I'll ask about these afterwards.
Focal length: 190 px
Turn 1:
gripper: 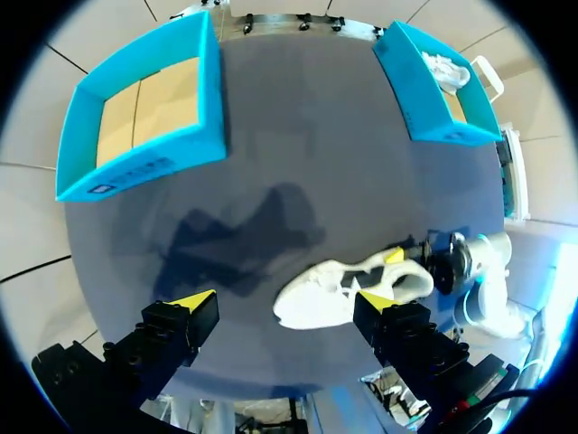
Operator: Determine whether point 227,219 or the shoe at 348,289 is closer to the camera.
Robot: It looks like the shoe at 348,289 is nearer.
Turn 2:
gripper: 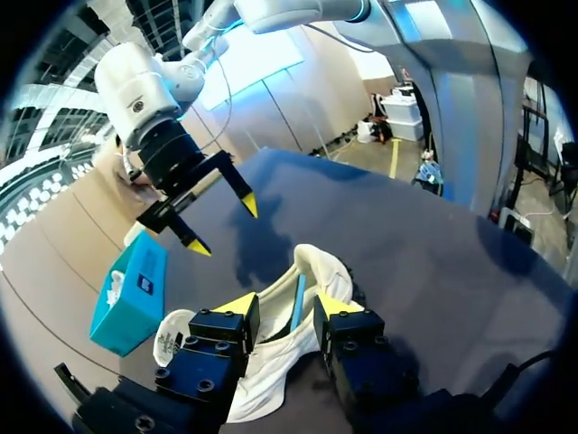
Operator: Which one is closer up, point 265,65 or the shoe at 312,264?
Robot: The shoe at 312,264 is closer.
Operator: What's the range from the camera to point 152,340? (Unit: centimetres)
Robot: 33.8 cm from the camera.
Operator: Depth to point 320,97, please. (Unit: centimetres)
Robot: 202.3 cm from the camera.
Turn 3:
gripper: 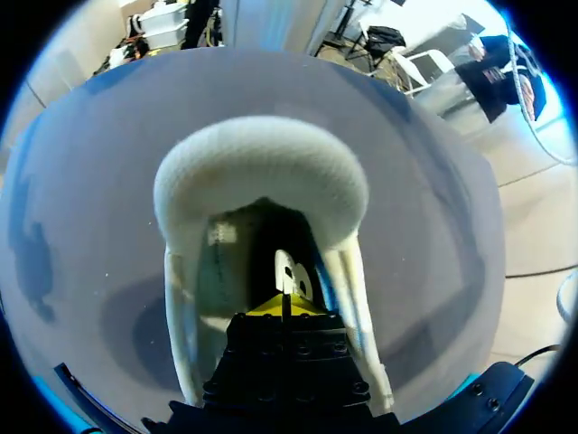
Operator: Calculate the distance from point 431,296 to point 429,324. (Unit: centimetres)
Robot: 4.0 cm or so.
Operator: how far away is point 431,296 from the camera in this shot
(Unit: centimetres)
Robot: Looks like 17.3 cm.
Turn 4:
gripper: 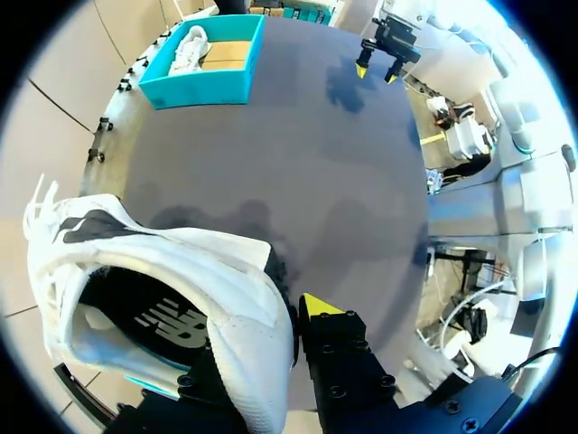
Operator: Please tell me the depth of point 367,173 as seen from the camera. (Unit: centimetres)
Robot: Roughly 51.0 cm from the viewpoint.
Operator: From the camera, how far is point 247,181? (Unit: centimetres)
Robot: I'd estimate 45.3 cm.
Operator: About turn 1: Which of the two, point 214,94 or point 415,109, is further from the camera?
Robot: That's point 415,109.
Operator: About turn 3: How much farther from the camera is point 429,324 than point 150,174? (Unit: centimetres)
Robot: My estimate is 3.7 cm.
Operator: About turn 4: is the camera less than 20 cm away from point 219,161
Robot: nope
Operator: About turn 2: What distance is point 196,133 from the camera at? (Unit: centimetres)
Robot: 184.5 cm or so.
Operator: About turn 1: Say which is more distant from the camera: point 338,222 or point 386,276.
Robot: The more distant is point 338,222.
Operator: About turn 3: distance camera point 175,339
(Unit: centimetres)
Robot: Maybe 6.5 cm.
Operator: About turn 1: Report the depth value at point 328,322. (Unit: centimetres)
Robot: I'd estimate 29.5 cm.
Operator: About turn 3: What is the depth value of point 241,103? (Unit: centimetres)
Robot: 16.0 cm, roughly.
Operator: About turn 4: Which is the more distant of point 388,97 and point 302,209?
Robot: Point 388,97, I'd say.
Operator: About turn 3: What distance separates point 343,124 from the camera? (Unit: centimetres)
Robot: It's about 18.3 cm away.
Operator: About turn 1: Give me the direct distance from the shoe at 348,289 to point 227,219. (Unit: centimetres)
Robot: My estimate is 23.8 cm.
